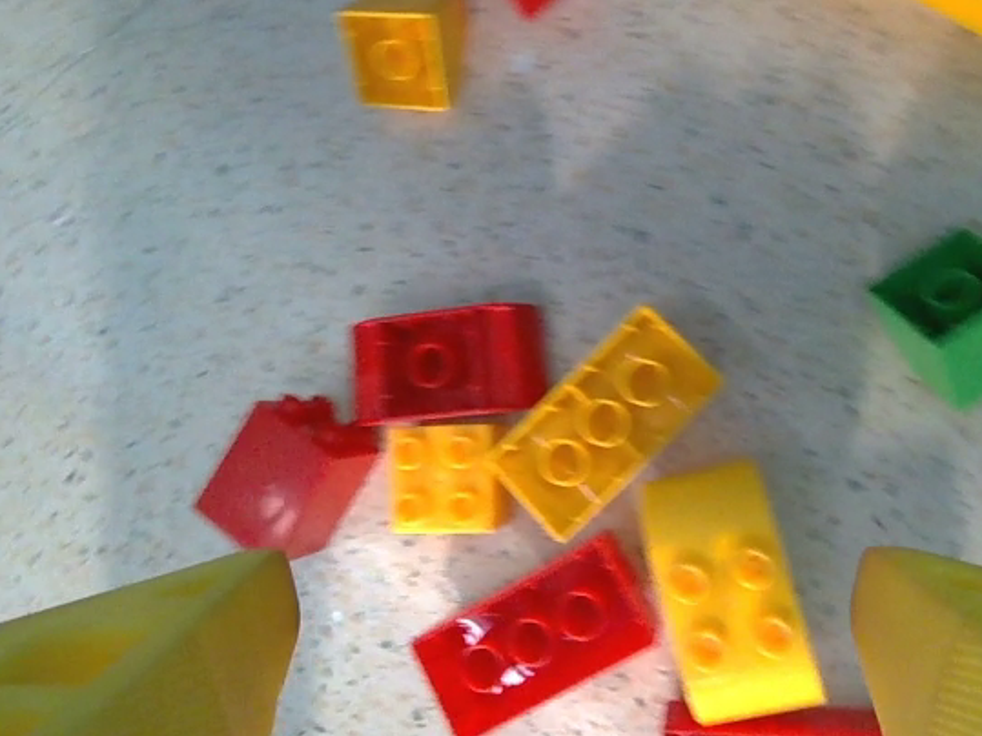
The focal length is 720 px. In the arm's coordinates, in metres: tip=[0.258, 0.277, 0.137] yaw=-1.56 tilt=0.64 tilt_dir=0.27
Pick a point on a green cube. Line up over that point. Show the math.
Green cube: pixel (964, 314)
Where the gripper would land: (639, 510)
Offset right in the image ≈ 0.084 m
Offset up in the image ≈ 0.048 m
Image right, in the arm's axes = (cos(yaw), sin(yaw)) = (cos(-1.56), sin(-1.56)) = (0.011, -1.000)
Image up, in the arm's axes = (-sin(yaw), cos(yaw)) = (1.000, 0.011)
Move = offset right · image right + offset up · image up = 0.084 · (0.011, -1.000) + 0.048 · (1.000, 0.011) = (0.049, -0.083) m
Target = tip + move = (0.258, 0.277) + (0.049, -0.083) = (0.307, 0.194) m
Distance to move = √(0.049² + (-0.083)²) = 0.096 m
Lined up before moving (within 0.02 m)? 0.096 ≥ 0.02, so no
